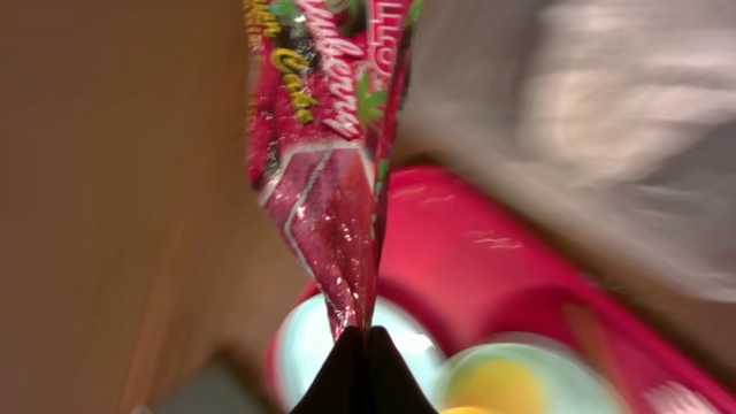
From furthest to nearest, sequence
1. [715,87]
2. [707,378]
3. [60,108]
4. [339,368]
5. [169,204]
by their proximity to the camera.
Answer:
[169,204] → [60,108] → [707,378] → [715,87] → [339,368]

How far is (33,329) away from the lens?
0.411 meters

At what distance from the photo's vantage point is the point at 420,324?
32.2 centimetres

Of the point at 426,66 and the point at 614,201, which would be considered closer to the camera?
the point at 614,201

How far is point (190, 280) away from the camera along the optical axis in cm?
47.6

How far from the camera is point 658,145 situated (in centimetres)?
21.9

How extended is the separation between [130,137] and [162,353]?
1.089 ft

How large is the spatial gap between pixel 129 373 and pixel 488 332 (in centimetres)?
57.9

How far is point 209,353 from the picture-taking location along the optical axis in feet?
1.563

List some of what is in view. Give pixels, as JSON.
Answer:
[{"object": "red wrapper scrap", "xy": [335, 173]}]

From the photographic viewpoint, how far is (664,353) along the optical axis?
0.233 m

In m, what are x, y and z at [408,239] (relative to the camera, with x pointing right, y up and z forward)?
(0.037, -0.029, 0.314)

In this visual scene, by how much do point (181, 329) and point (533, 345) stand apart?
44.8 centimetres

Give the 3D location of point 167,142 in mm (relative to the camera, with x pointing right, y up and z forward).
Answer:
(-213, 69, 402)

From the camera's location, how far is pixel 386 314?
33.0cm

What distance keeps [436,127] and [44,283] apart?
42.5cm

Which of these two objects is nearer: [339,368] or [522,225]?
[339,368]

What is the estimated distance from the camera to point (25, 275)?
363 millimetres
